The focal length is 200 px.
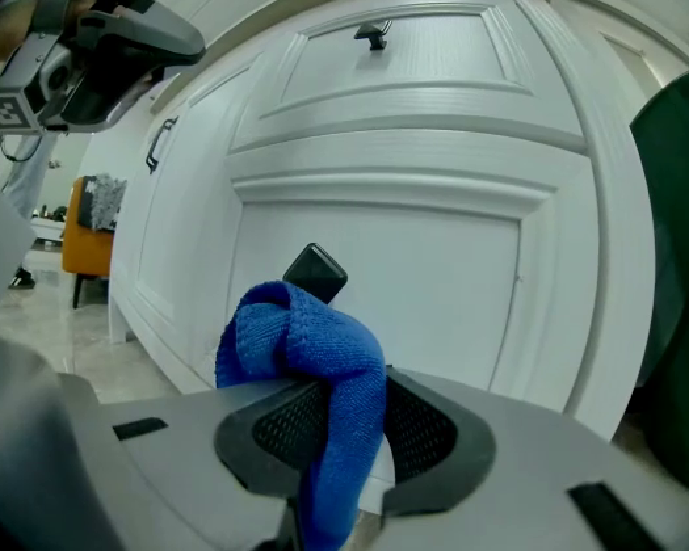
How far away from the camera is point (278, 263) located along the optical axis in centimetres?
13.6

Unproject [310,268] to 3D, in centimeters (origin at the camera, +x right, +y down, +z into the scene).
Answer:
(-1.8, -0.4, 10.3)

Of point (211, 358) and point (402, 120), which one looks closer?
point (402, 120)

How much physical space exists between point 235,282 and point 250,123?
157 millimetres

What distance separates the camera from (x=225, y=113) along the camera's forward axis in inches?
7.64

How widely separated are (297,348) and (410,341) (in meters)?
0.060

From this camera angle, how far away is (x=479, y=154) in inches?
3.26

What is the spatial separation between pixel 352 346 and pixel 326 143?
128 millimetres

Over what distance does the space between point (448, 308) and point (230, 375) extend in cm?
12.0

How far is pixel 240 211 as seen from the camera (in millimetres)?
153

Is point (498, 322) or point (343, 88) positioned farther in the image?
point (343, 88)

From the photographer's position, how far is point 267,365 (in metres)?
0.081

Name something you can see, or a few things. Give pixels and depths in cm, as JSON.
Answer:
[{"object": "cloth", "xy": [305, 345], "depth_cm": 7.5}, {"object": "panel", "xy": [386, 282], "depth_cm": 10.7}]

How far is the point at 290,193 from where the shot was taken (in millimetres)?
132

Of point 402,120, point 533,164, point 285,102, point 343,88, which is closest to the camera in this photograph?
point 533,164

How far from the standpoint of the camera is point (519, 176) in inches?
2.93

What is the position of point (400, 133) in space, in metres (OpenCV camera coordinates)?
(0.033, -0.087, 0.101)

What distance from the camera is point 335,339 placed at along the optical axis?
0.263ft
